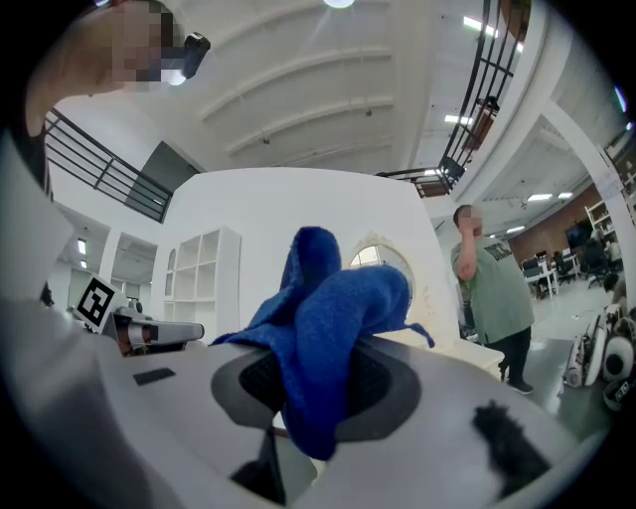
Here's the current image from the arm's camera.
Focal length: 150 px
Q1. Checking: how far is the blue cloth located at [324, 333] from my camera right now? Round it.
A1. 7cm

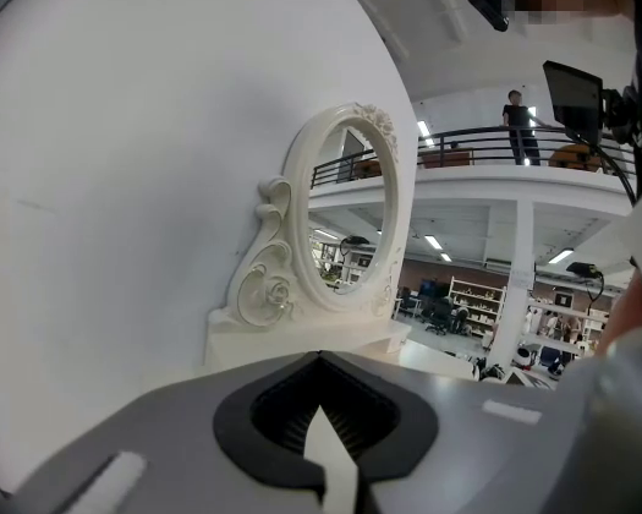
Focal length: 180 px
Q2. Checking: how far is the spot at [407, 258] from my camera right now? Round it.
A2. 585cm

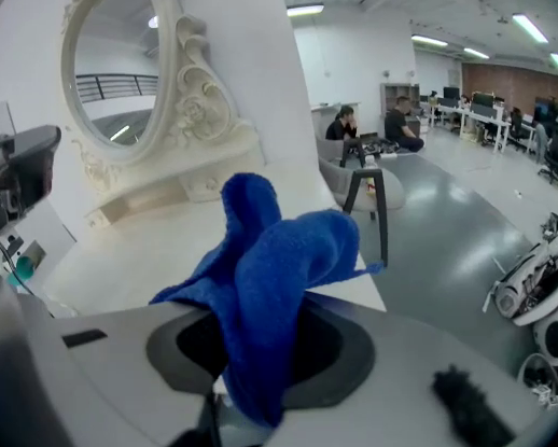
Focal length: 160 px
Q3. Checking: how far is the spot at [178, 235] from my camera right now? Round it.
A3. 27cm

